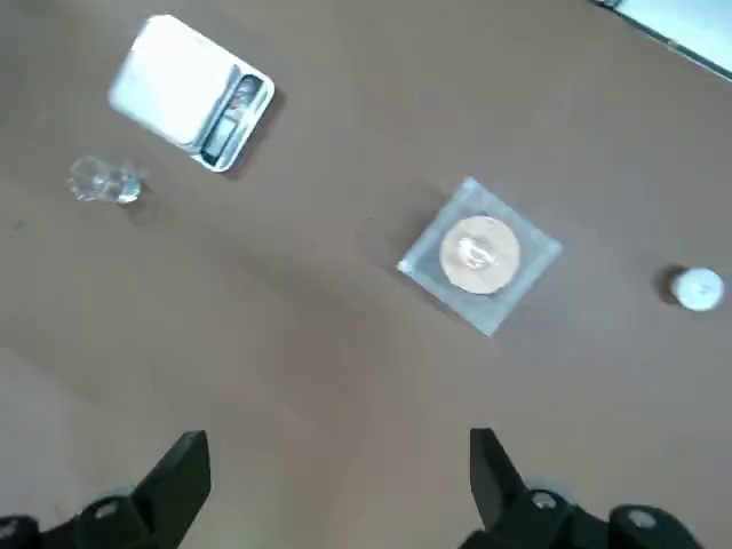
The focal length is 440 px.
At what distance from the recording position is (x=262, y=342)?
64.6 cm

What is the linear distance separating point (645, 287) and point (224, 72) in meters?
0.63

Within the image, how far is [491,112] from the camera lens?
0.59 meters

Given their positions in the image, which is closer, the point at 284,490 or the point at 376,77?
the point at 376,77

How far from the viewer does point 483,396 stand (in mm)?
610

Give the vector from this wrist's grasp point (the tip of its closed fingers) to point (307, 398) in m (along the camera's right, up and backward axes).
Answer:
(-0.079, -0.123, -0.486)

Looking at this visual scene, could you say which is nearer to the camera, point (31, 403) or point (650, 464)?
point (650, 464)

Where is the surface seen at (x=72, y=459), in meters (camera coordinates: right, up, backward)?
(-0.466, -0.289, -0.694)

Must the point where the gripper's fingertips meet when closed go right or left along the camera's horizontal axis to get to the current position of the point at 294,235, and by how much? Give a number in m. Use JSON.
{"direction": "left", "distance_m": 0.095}

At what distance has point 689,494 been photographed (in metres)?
0.58

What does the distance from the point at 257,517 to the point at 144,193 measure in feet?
1.69

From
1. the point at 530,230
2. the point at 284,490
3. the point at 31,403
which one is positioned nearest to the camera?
the point at 530,230

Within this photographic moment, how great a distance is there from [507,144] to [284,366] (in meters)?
0.44

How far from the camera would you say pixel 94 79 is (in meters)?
0.66

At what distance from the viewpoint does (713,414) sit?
573 mm

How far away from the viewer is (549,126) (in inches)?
22.96

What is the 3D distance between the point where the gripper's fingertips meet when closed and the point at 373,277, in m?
0.47

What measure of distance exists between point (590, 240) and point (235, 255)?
1.616ft

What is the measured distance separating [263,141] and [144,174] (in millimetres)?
190

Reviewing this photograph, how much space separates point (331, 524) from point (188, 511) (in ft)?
1.97

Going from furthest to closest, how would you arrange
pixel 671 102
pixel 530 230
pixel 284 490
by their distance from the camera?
pixel 284 490 > pixel 671 102 > pixel 530 230

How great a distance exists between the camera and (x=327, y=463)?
0.64 m

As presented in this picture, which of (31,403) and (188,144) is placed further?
(31,403)

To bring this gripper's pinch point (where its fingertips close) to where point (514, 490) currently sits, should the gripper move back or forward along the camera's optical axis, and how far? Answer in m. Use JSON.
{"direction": "back", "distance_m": 0.050}

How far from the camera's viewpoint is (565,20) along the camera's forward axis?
0.57 meters

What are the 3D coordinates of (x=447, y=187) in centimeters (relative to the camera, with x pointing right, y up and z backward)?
(10.9, 12.2, -60.3)

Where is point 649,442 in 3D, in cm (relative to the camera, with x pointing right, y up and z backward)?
(37.5, -22.1, -58.5)
